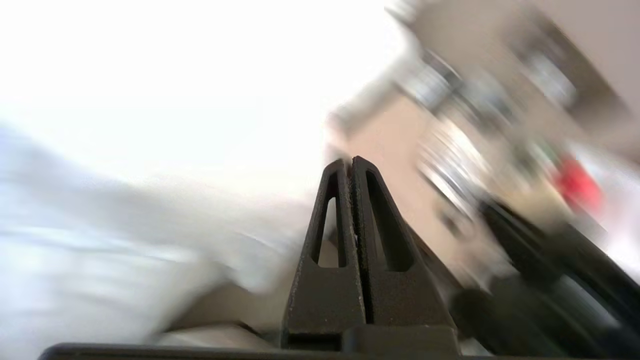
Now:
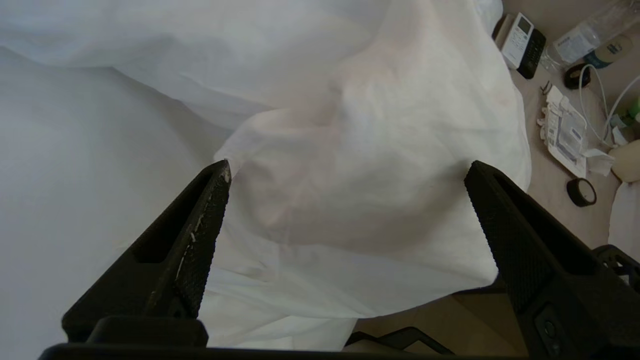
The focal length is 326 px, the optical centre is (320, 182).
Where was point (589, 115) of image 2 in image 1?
[500, 164]
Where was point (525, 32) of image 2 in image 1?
[450, 80]
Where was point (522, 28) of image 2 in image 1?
[447, 77]
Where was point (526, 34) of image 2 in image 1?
[450, 82]
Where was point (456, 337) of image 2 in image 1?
out of view
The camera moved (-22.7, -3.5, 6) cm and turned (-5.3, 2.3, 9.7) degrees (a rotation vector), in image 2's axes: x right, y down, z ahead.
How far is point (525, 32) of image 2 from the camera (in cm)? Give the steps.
Same point in image 1: (450, 80)
Lens distortion: small
Without the rotation = (450, 80) rotated by (5.3, -2.3, -9.7) degrees = (418, 28)
Shift in x = 418 - 525 = -107 px
Pixels from centre = 418 - 320 = 98 px
Depth = (focal length * move right - pixels from centre * move ahead) / shift = (326 * (-22.7) - 98 * 6) / (-107) = (-7400.2 - 588) / (-107) = -7988.2 / (-107) = 74.7 cm
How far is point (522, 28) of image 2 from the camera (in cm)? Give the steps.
Same point in image 1: (447, 77)
Lens distortion: small
Without the rotation = (447, 77) rotated by (5.3, -2.3, -9.7) degrees = (414, 25)
Shift in x = 414 - 522 = -108 px
Pixels from centre = 414 - 320 = 94 px
Depth = (focal length * move right - pixels from centre * move ahead) / shift = (326 * (-22.7) - 94 * 6) / (-108) = (-7400.2 - 564) / (-108) = -7964.2 / (-108) = 73.7 cm
